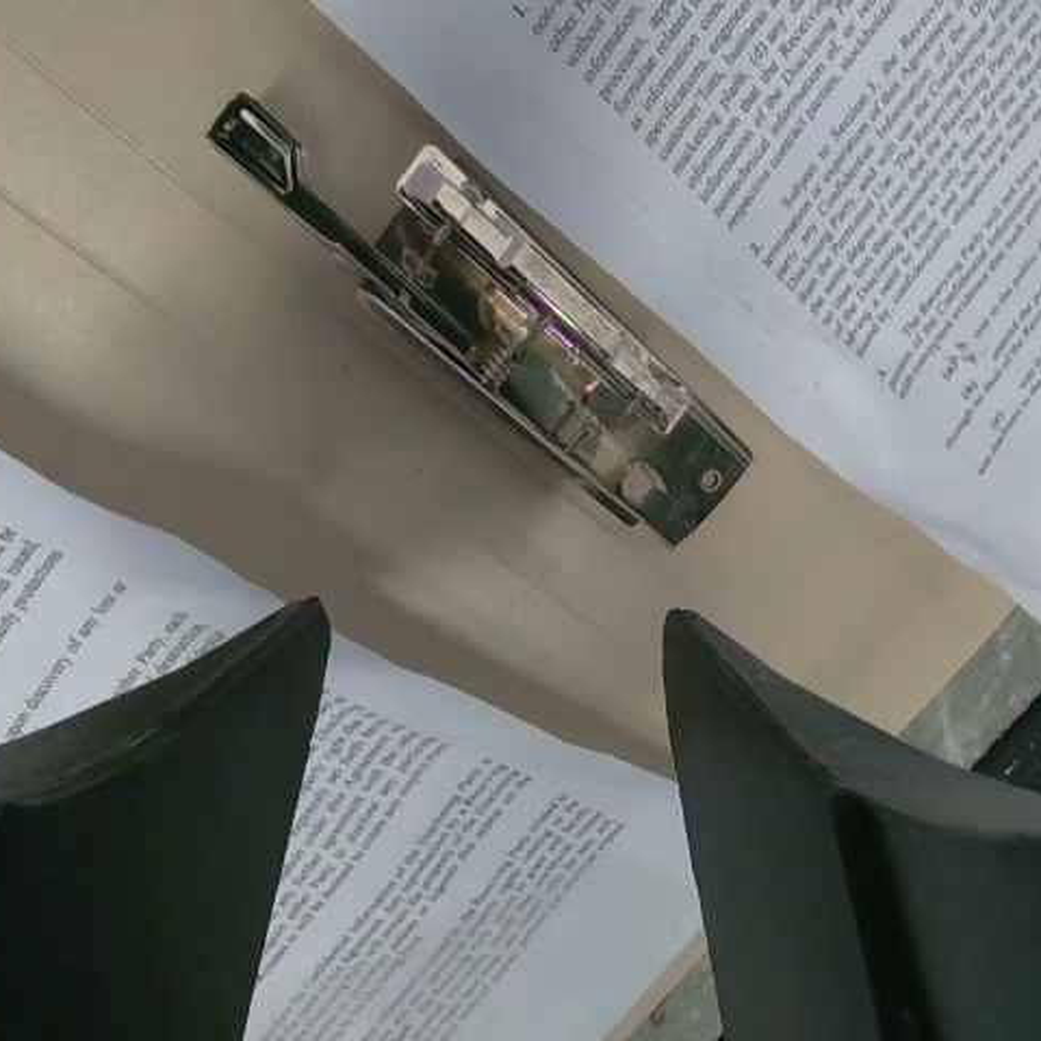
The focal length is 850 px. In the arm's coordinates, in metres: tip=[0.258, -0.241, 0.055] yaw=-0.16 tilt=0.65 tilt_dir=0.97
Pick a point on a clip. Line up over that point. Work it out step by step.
Clip: at (471, 291)
Spot straight below the gripper: (439, 550)
Gap right in the image ≈ 0.006 m
Gap up in the image ≈ 0.056 m
Image right, in the arm's axes = (cos(yaw), sin(yaw)) = (cos(-0.16), sin(-0.16)) = (0.987, -0.159)
Image up, in the arm's axes = (-sin(yaw), cos(yaw)) = (0.159, 0.987)
Move = gap right × image right + gap up × image up = 0.006 × (0.987, -0.159) + 0.056 × (0.159, 0.987) = (0.015, 0.054) m
Goal = tip + move = (0.258, -0.241) + (0.015, 0.054) = (0.273, -0.187) m
Distance to move = √(0.015² + 0.054²) = 0.056 m
Lined up already (within 0.02 m)? 0.056 ≥ 0.02, so no
